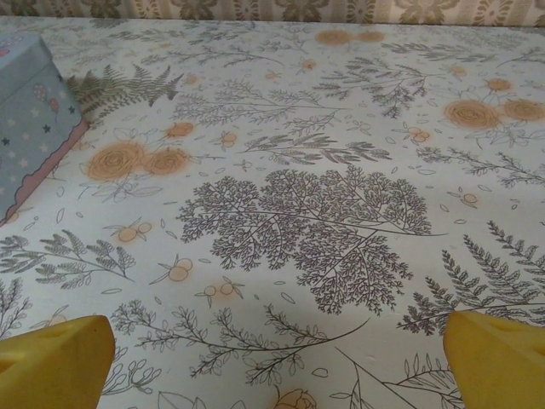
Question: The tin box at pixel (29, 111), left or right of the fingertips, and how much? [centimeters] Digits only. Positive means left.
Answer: +17.1

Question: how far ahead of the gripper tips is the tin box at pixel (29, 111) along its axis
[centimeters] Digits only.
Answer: 16.7

